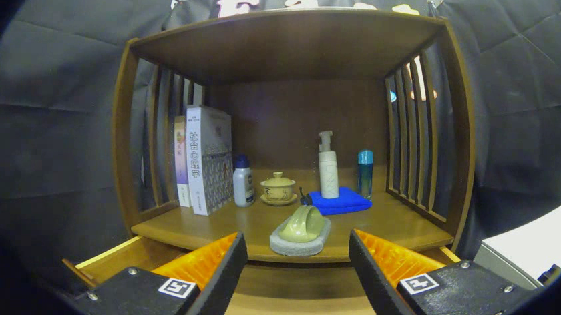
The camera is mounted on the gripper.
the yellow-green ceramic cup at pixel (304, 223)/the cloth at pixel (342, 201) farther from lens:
the cloth
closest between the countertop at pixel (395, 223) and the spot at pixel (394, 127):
the countertop at pixel (395, 223)
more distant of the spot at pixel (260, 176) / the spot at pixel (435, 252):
the spot at pixel (260, 176)
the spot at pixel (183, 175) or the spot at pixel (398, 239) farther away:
the spot at pixel (183, 175)
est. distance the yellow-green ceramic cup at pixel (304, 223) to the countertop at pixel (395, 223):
18.0 cm
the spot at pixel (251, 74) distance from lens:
51.7 cm
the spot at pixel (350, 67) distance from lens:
46.3 cm
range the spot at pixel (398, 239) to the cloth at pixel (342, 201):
18.0 cm
